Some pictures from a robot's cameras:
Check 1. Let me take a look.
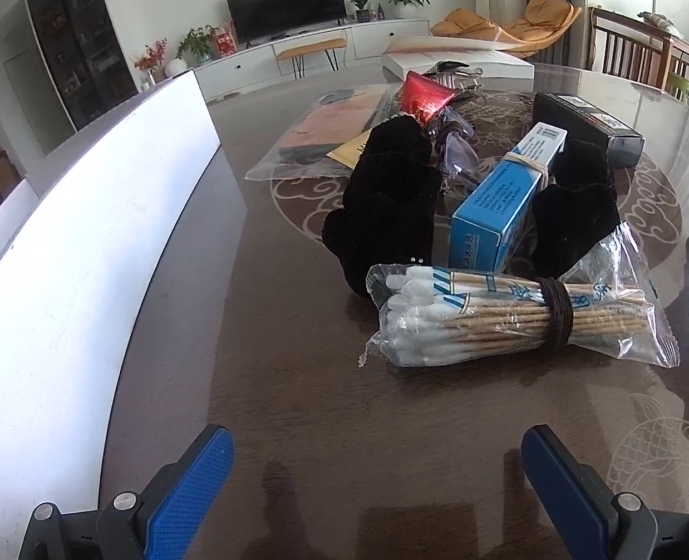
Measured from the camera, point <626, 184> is 208 mm away.
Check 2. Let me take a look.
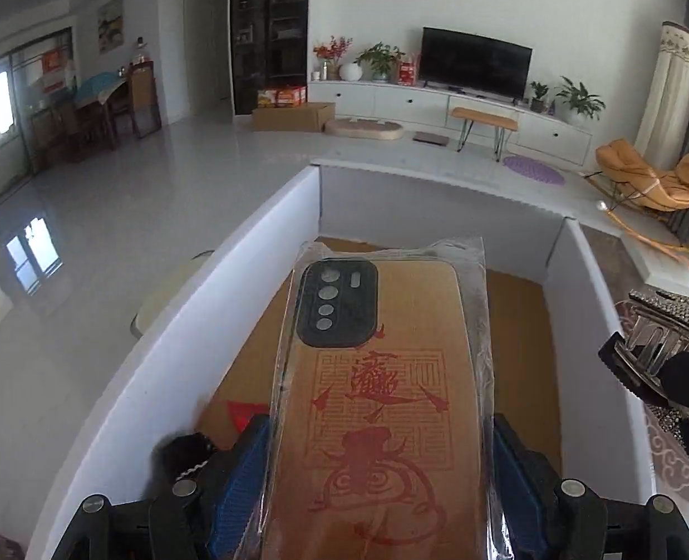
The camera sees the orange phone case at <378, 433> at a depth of 96 mm.
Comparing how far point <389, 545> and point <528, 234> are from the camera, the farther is point <528, 234>.
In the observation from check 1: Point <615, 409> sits 105 mm from the camera.
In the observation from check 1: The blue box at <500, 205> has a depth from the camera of 135 mm.
